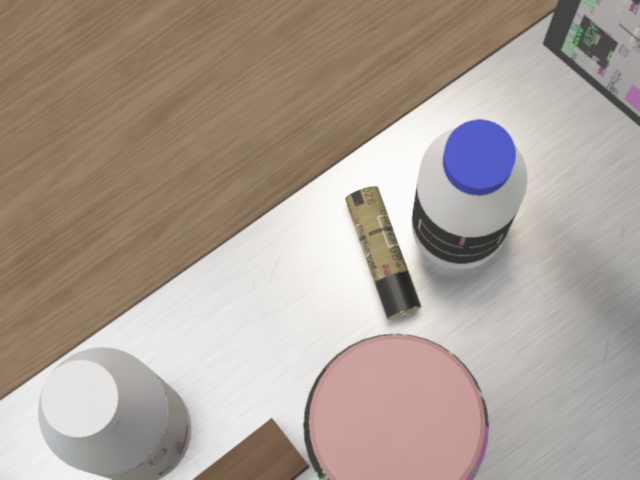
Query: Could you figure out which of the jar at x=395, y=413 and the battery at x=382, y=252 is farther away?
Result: the battery
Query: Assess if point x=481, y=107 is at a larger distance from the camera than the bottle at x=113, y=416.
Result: yes
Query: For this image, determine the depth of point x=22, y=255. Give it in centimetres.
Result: 157.0 cm
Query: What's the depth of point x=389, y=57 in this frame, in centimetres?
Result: 160.4 cm
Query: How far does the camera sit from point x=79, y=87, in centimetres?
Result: 160.6 cm
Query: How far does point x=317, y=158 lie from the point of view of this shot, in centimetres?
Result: 158.3 cm
